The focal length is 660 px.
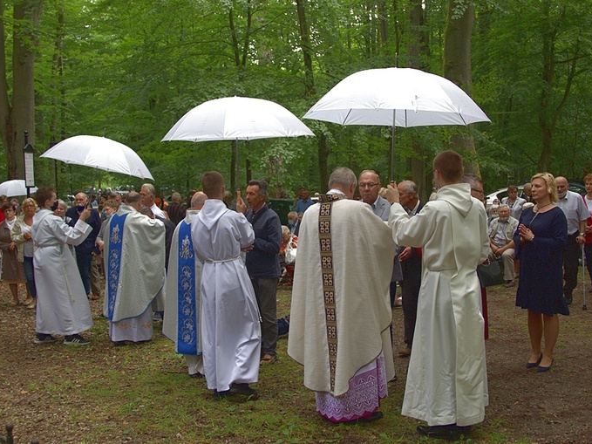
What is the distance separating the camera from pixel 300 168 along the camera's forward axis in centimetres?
2159

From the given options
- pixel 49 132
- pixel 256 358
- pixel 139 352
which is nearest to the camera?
pixel 256 358

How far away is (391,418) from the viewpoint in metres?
5.40

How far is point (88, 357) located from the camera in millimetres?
8066

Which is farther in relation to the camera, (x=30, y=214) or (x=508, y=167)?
(x=508, y=167)

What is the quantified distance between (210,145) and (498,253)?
11571 mm

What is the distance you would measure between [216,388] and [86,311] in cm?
337

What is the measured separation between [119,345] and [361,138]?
8.62m

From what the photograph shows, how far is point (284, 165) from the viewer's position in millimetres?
15199

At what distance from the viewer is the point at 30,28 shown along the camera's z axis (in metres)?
14.9

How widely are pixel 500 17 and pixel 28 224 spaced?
46.9 feet

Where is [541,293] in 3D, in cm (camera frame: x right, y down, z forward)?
(236, 69, 631)

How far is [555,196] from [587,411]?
84.0 inches

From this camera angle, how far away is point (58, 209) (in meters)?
8.79

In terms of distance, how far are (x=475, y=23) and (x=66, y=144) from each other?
1700 centimetres

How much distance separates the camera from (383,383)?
17.4 feet

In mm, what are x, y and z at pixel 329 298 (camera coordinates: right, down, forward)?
(261, 604, 5201)

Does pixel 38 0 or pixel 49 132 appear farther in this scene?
pixel 49 132

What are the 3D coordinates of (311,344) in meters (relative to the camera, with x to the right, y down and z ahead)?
(0.12, 0.97, 5.23)

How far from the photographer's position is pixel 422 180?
56.2 feet

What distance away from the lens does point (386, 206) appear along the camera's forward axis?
7142mm

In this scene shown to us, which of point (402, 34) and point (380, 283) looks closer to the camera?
point (380, 283)

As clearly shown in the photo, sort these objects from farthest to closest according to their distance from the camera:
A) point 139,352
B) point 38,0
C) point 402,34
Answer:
point 402,34
point 38,0
point 139,352
